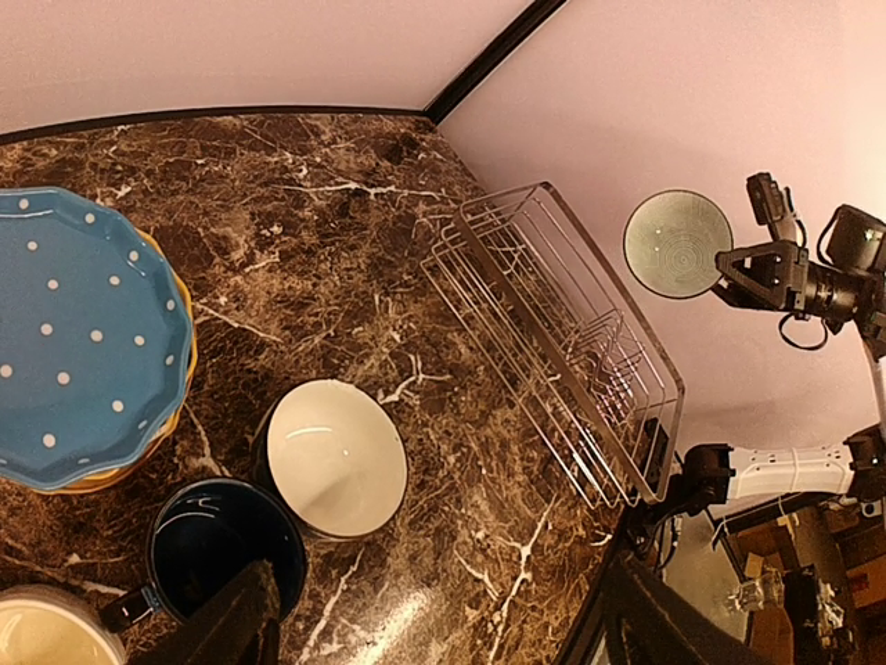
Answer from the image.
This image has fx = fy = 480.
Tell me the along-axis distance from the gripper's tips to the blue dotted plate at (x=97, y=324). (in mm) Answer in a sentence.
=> To be level with the blue dotted plate, the gripper must still advance 160 mm.
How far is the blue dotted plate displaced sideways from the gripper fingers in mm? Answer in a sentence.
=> The off-center distance of the blue dotted plate from the gripper centerline is 208 mm left.
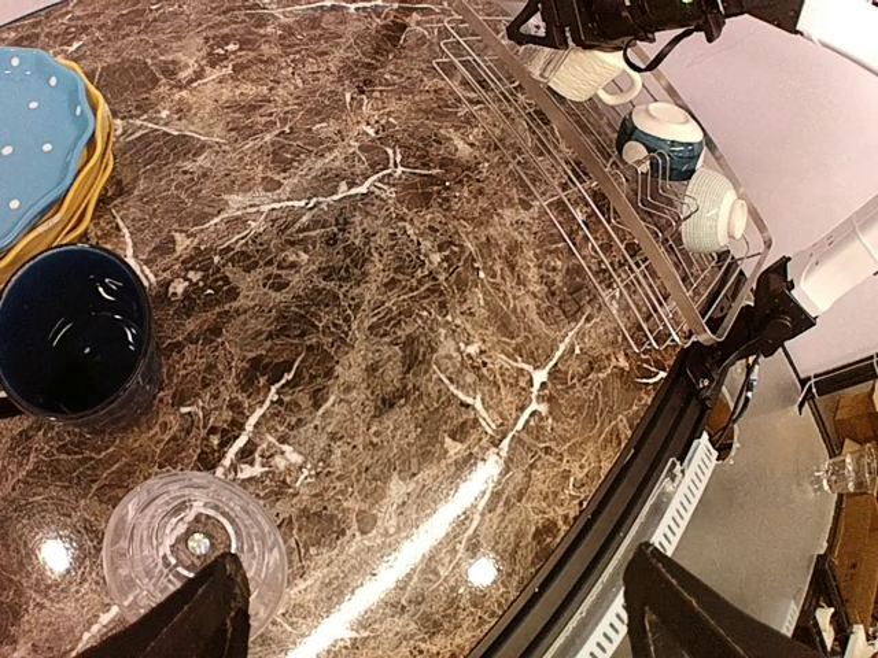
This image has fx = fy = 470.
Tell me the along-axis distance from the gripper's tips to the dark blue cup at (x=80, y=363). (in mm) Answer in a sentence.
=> To be level with the dark blue cup at (x=80, y=363), the gripper must still advance 146 mm.
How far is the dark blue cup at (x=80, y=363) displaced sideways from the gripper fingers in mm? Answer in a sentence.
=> The off-center distance of the dark blue cup at (x=80, y=363) from the gripper centerline is 220 mm left.
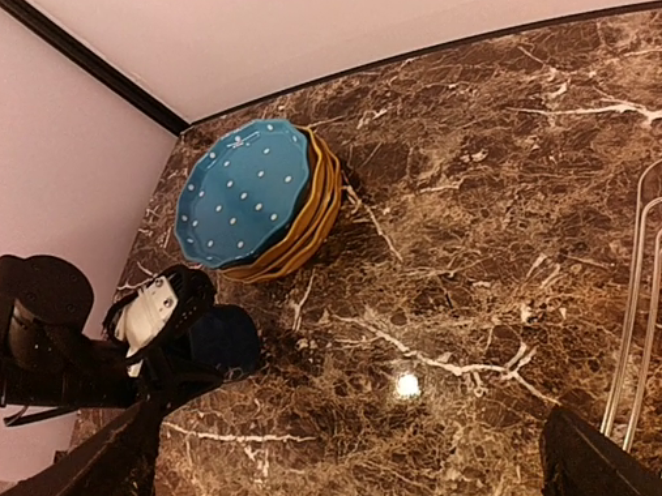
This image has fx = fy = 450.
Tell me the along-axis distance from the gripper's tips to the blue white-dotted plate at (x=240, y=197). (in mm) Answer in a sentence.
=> To be level with the blue white-dotted plate, the gripper must still advance 406 mm.
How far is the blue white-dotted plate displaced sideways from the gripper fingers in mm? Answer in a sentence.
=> The off-center distance of the blue white-dotted plate from the gripper centerline is 128 mm left.
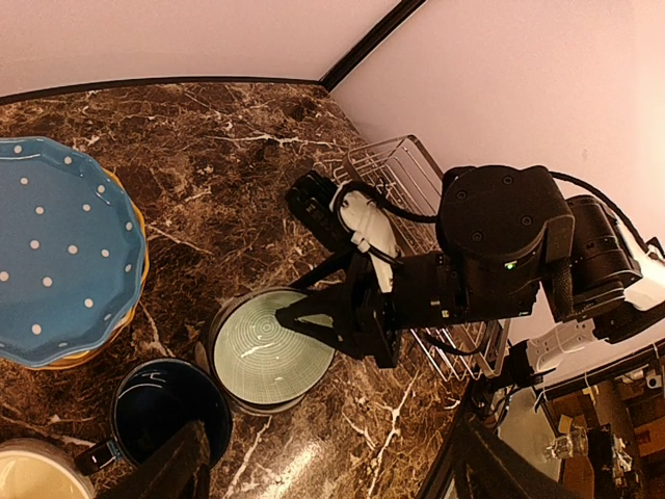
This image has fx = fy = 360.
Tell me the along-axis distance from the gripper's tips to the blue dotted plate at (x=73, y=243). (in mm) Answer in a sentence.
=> To be level with the blue dotted plate, the gripper must still advance 156 mm.
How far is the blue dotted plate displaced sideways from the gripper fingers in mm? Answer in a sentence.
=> The off-center distance of the blue dotted plate from the gripper centerline is 204 mm left.
